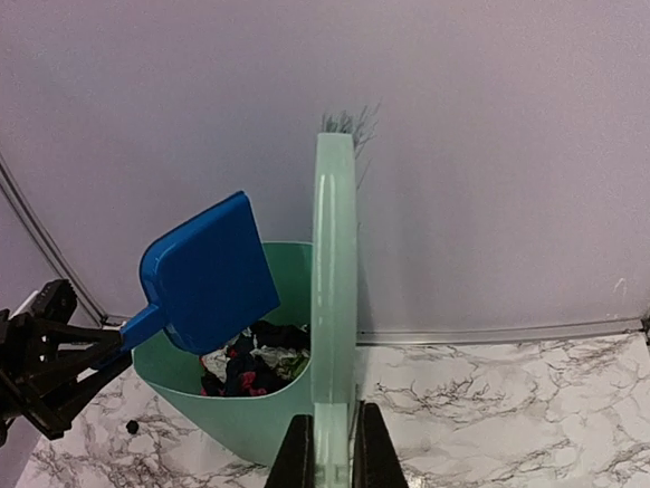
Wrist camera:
> the spot at (93, 325) further from lens than the spot at (298, 333)
yes
> the spot at (376, 346) further from lens than the spot at (106, 3)
yes
> the spot at (583, 389) further from lens than the spot at (249, 312)
yes
> How far away does the spot at (398, 75) sit from the point where this was shot? No need to be exact. Tell me briefly.
Its depth is about 15 in.
